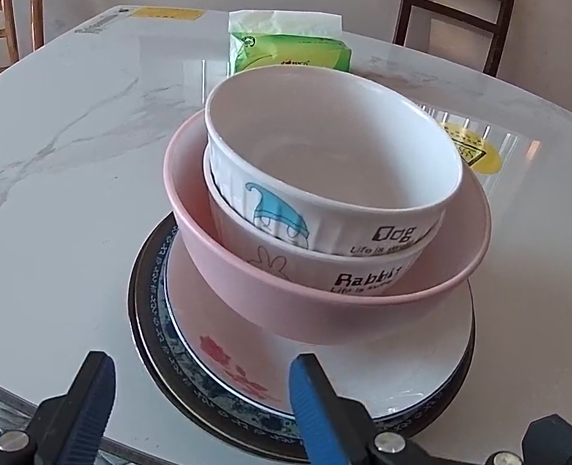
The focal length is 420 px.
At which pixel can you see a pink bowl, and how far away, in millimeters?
(330,310), 136 millimeters

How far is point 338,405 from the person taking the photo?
9.5 centimetres

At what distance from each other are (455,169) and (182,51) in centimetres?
46.7

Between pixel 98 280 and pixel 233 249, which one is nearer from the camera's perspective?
pixel 233 249

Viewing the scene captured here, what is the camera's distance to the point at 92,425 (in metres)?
0.080

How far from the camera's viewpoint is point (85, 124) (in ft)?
1.195

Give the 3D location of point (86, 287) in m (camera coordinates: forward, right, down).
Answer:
(0.234, -0.122, 0.034)

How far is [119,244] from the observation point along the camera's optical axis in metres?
0.263

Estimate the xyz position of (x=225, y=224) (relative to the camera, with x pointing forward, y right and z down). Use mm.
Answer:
(159, -23, -3)

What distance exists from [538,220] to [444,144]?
261 mm

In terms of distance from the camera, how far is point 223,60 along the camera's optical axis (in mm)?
507

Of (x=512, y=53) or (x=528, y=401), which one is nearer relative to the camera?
(x=528, y=401)

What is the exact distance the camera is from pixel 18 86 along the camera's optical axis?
419mm

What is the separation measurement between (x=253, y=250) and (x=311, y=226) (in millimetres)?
27

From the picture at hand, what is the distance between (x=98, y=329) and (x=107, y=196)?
4.70 inches

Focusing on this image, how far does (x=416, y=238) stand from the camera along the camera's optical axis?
6.05 inches

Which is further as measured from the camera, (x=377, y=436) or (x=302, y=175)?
(x=302, y=175)

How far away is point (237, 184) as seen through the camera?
0.474 feet
